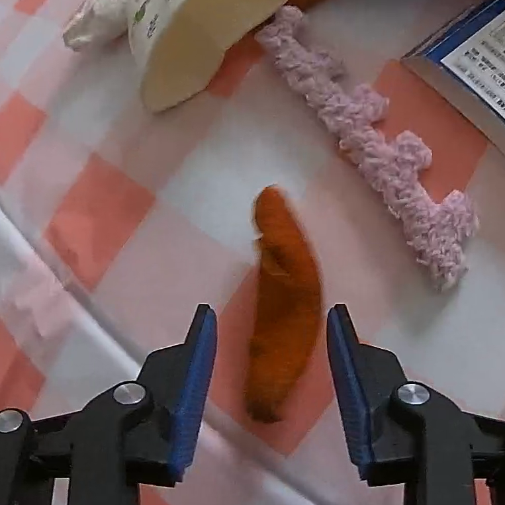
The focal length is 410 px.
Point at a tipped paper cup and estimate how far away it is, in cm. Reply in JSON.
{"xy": [195, 17], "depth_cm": 15.7}
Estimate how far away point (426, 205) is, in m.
0.14
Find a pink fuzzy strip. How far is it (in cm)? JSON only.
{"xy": [367, 130], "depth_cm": 15.8}
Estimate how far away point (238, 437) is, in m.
0.15
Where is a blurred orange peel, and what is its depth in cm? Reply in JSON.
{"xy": [281, 262], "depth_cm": 15.3}
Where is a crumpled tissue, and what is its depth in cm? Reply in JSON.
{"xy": [96, 10], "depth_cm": 20.3}
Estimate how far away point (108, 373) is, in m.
0.17
